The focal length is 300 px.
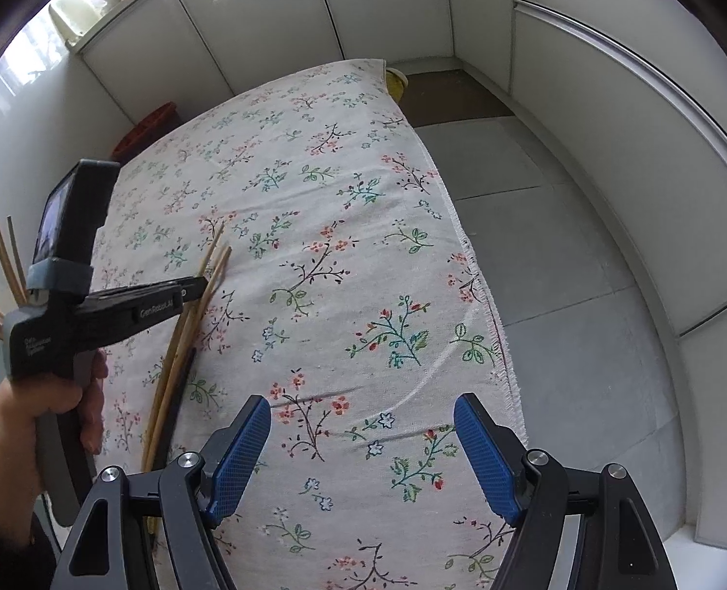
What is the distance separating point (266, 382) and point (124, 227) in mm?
358

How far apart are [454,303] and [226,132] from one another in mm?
394

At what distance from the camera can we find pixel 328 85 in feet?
1.156

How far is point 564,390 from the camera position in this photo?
40.9cm

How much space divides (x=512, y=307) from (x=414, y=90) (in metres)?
0.834

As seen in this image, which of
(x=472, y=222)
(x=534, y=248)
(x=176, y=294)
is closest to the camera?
(x=176, y=294)

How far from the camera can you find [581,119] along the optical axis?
417mm

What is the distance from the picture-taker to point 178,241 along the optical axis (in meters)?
0.277

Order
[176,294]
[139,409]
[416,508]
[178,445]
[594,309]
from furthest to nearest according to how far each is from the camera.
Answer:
[594,309] > [139,409] > [178,445] > [176,294] > [416,508]

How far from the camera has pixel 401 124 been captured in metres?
0.300

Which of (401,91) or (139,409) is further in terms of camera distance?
(401,91)

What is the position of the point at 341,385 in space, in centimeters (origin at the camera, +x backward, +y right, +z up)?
(-17.6, -1.4, -5.5)

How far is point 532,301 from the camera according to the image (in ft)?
1.592

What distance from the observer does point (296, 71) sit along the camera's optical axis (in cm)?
80.6

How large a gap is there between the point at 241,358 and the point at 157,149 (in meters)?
0.484

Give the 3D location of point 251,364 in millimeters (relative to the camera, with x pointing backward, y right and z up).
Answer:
(-197, -79, -48)

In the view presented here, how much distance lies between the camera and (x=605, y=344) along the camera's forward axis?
0.417 m

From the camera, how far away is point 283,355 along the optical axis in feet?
0.632

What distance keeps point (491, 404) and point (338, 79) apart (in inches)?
17.54

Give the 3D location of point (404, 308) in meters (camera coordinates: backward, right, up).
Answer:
(-0.188, 0.026, -0.009)

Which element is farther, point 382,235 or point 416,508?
point 382,235

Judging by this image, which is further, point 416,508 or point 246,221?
point 246,221

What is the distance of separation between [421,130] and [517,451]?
856 mm
